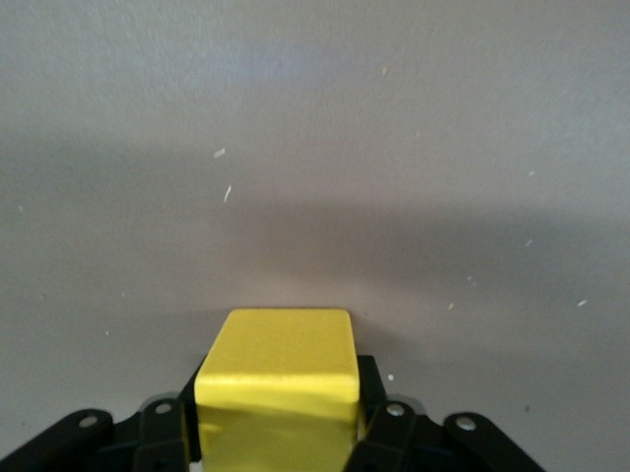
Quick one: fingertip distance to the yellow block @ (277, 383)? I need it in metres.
The distance from the fingertips to the yellow block @ (277, 383) is 0.051 m.
